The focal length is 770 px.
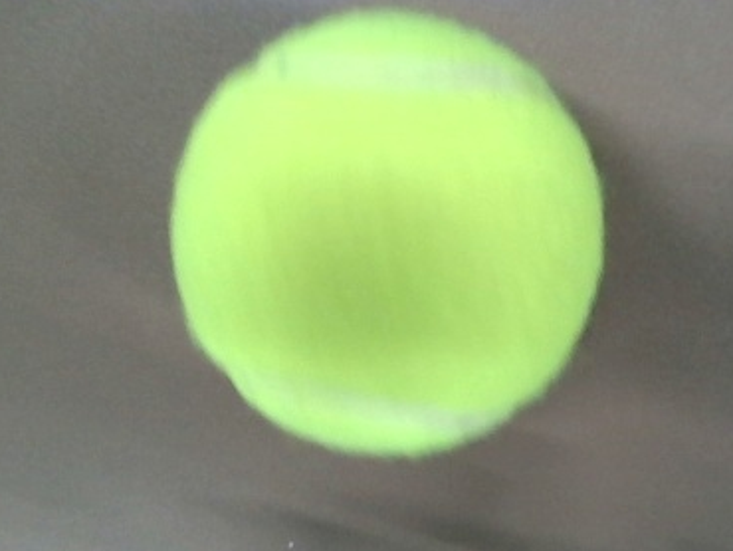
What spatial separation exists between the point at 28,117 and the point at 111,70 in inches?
0.83

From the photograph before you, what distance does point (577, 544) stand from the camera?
0.165m

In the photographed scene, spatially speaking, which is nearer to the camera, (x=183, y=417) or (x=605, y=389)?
(x=605, y=389)

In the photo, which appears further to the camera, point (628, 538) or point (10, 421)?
point (10, 421)

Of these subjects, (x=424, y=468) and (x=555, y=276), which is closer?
(x=555, y=276)

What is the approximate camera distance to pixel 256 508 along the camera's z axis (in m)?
0.179

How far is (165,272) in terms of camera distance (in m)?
0.165

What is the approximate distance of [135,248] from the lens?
16.5 cm

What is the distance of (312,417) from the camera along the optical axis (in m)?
0.148

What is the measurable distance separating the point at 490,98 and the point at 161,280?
7.9cm

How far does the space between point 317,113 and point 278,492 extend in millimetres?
89

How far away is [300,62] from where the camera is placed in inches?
5.36

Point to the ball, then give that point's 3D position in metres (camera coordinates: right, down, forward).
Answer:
[387,230], at (0.004, -0.008, 0.135)

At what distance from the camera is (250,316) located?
0.475 ft

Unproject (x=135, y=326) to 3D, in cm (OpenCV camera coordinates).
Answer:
(-4.9, 1.1, 17.0)

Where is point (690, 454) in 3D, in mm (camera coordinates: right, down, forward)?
(68, 38, 153)

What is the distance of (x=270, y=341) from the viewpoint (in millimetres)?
145

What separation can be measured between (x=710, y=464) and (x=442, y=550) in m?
0.063
